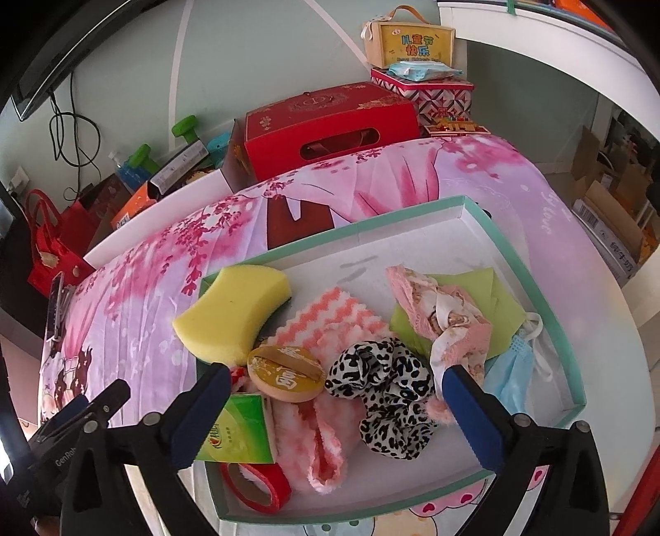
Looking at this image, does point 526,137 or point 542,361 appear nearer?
point 542,361

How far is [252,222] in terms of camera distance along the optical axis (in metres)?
0.31

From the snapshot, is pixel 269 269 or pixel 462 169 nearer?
pixel 269 269

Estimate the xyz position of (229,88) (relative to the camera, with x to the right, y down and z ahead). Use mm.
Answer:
(-265, -511, 445)

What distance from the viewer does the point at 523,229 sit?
22.4cm

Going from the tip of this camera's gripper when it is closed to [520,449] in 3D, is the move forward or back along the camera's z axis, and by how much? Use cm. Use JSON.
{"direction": "back", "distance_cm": 8.2}

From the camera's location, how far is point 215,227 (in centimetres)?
32.6

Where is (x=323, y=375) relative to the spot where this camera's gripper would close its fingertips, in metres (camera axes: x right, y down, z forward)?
(-0.008, 0.018, 0.029)

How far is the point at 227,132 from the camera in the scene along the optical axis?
511 mm

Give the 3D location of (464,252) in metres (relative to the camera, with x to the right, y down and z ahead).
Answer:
(0.129, -0.038, 0.226)

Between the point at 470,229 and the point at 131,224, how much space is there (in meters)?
0.55

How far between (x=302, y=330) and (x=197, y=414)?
12.8 cm

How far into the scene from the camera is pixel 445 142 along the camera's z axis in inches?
13.20

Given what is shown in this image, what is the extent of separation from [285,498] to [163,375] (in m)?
0.19

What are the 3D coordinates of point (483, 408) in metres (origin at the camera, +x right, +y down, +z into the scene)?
(0.051, 0.040, 0.069)

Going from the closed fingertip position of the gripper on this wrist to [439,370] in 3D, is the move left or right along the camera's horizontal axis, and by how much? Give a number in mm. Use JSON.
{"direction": "right", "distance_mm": 55}

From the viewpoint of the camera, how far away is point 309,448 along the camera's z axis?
0.14m

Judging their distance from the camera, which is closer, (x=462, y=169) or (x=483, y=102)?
(x=462, y=169)

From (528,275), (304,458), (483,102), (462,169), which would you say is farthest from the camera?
(483,102)

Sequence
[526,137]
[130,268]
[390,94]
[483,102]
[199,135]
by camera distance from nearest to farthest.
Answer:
[130,268]
[390,94]
[199,135]
[483,102]
[526,137]

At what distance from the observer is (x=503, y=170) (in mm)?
278

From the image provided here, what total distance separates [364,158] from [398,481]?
38.8 cm

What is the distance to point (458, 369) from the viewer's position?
0.09 m

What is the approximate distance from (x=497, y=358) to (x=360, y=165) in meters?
0.30

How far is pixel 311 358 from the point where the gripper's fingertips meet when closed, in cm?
4.5

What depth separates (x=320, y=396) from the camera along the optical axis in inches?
6.15

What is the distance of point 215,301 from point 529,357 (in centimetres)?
25.2
